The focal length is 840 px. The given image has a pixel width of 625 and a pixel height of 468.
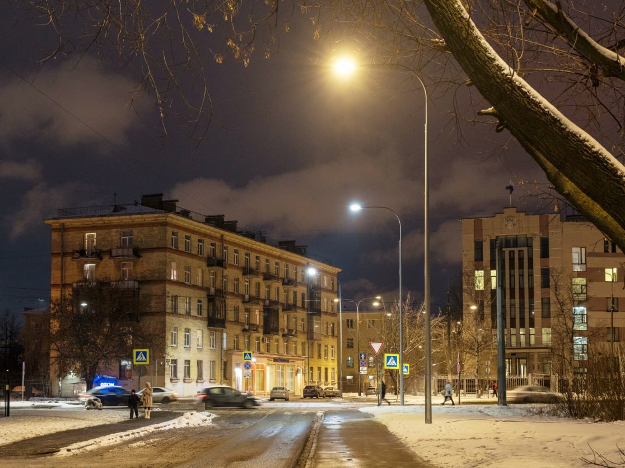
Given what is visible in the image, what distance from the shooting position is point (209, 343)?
262ft

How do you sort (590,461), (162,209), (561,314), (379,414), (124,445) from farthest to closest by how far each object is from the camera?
(162,209)
(561,314)
(379,414)
(124,445)
(590,461)

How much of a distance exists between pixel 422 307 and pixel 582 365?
52.0 metres

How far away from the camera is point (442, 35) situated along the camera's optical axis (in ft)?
24.6

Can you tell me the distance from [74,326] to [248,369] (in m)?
16.1

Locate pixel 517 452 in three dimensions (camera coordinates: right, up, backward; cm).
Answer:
(393, -419, -1607)

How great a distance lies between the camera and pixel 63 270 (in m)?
76.3

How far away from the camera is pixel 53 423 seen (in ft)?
98.2

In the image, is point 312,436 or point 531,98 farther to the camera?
point 312,436

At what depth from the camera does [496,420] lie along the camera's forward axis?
25515mm

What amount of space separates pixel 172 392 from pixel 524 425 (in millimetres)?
38137

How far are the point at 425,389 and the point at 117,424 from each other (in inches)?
505

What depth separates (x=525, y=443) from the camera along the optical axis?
57.9ft

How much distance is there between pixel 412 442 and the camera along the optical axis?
20.2 m

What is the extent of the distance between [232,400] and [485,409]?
1902 centimetres

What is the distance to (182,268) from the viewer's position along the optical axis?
76.2 metres

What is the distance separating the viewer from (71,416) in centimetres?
3472

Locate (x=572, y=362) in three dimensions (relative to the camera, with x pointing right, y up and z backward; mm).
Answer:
(11718, -5778, -37755)

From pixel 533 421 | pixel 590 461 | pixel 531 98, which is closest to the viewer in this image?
pixel 531 98

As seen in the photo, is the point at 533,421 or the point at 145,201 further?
the point at 145,201

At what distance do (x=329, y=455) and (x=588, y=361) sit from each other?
39.3ft

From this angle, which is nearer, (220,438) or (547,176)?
(547,176)

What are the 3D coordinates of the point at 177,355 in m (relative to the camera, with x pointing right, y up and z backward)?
(-11.88, -10.71, -73.67)
